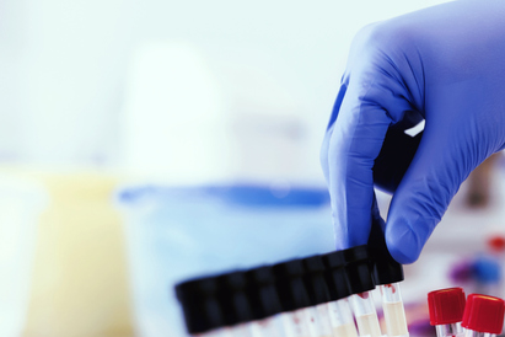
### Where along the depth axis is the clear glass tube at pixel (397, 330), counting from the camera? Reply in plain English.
The distance from the camera to the clear glass tube at pixel (397, 330) is 42.7 cm.

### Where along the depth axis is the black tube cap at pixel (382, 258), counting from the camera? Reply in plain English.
The distance from the camera to the black tube cap at pixel (382, 258) is 43.4 cm.

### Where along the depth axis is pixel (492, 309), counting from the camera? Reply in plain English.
The distance from the camera to pixel (492, 309) is 41.4 cm.

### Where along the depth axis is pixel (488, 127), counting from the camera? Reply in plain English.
The distance from the camera to pixel (488, 127) is 49.6 cm.

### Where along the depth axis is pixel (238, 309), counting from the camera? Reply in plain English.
The distance from the camera to pixel (238, 309) is 35.6 cm.

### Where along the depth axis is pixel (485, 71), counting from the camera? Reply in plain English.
The distance from the camera to pixel (485, 71) is 49.0 cm.

